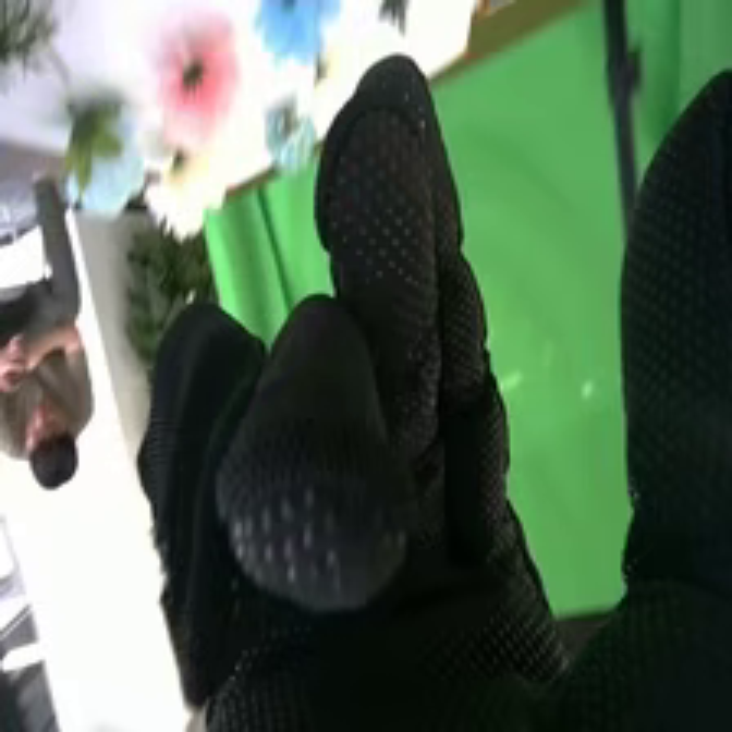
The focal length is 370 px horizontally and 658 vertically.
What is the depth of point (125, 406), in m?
2.616
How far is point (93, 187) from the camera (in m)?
0.223
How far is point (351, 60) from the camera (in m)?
0.314
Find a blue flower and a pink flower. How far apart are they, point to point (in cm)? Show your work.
Blue flower: at (112, 181), depth ≈ 22.7 cm
Pink flower: at (200, 63), depth ≈ 22.0 cm
Gap across the image ≈ 6.9 cm
Depth gap = 22.7 - 22.0 = 0.7 cm
Total distance = sqrt(gap across the image^2 + depth gap^2) = sqrt(6.9^2 + 0.7^2) = 6.9 cm
